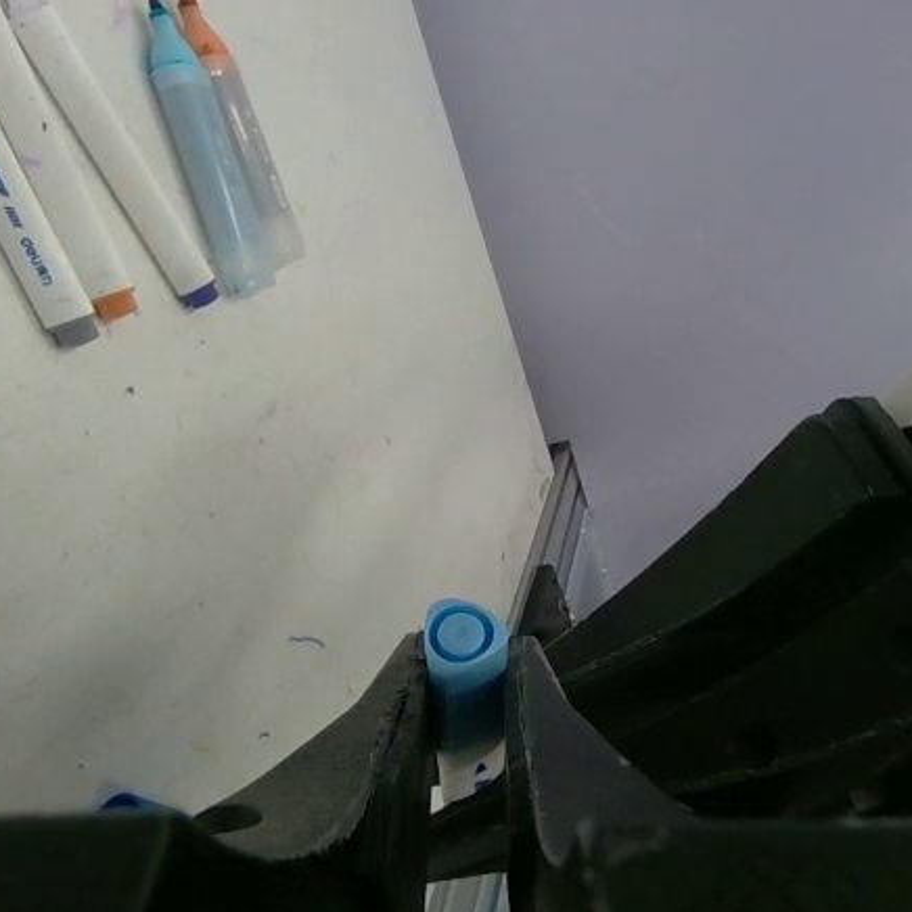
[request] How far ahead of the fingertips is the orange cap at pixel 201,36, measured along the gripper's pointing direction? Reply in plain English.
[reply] Roughly 10 in.
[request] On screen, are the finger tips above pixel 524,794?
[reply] Yes.
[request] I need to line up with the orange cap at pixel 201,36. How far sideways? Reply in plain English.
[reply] Best guess: 4 in to the left.
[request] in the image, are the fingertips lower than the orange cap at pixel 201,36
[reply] Yes.
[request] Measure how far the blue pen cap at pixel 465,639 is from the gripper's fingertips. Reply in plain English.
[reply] Around 1 in to the blue pen cap at pixel 465,639.
